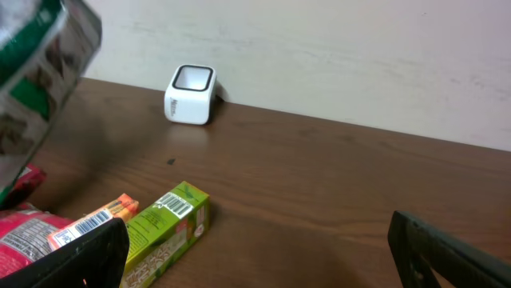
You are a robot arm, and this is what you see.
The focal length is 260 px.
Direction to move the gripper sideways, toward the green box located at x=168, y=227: left.
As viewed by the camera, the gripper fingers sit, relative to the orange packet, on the right.
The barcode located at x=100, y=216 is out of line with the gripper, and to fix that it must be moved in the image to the right.
